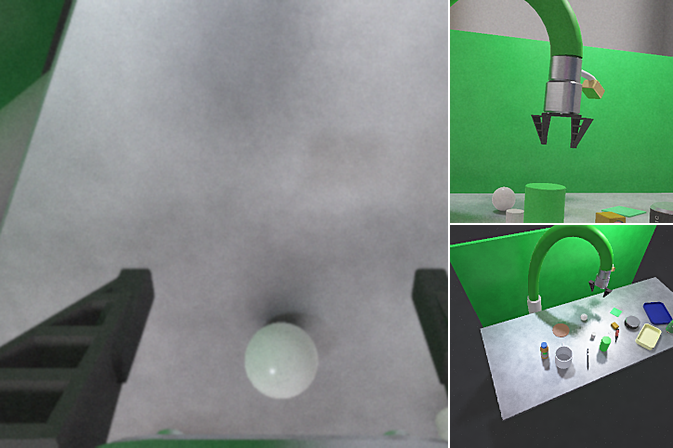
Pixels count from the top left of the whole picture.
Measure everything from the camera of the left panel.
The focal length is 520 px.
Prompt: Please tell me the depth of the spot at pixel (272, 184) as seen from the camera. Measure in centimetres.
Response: I'd say 25.3 centimetres.

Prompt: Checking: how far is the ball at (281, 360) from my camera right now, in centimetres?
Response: It's about 27.0 centimetres away.

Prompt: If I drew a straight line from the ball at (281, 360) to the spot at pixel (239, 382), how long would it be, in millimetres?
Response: Straight line: 73 millimetres.

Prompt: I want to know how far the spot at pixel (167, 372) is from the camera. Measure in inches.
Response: I'd say 13.2 inches.

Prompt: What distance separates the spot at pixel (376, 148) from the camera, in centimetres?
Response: Close to 23.6 centimetres.

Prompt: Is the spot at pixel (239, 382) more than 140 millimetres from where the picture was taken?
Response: Yes.

